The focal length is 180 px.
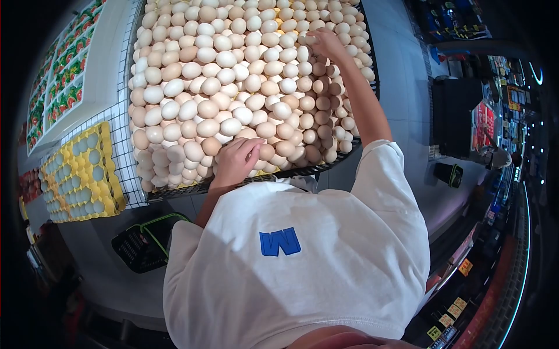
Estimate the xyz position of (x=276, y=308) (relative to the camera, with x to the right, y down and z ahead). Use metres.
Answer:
(-0.012, 0.137, 0.151)

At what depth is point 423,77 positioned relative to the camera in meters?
1.522

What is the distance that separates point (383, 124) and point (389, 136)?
28mm

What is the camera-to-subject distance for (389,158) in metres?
0.268

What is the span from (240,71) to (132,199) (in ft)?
1.694

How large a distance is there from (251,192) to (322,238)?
16.0cm

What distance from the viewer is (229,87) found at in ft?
1.252

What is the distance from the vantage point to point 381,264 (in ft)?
0.544

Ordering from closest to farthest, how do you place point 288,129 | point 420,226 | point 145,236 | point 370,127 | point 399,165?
point 420,226 < point 399,165 < point 370,127 < point 288,129 < point 145,236

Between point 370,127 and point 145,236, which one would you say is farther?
point 145,236

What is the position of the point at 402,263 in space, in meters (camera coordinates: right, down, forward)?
(0.130, 0.096, 0.155)

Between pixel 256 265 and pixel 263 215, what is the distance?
0.108 m

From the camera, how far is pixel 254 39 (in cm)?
36.7

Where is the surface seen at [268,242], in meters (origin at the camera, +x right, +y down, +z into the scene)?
(-0.027, 0.089, 0.235)

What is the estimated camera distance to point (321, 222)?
253 millimetres

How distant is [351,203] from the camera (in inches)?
9.99

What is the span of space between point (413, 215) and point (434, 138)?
2.736 metres

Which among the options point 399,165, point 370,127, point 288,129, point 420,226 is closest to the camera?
point 420,226

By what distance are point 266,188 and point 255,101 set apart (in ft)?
0.753

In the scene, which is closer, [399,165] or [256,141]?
[399,165]

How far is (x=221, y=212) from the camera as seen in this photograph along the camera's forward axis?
257mm

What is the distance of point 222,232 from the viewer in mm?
234

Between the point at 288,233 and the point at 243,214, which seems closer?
the point at 288,233
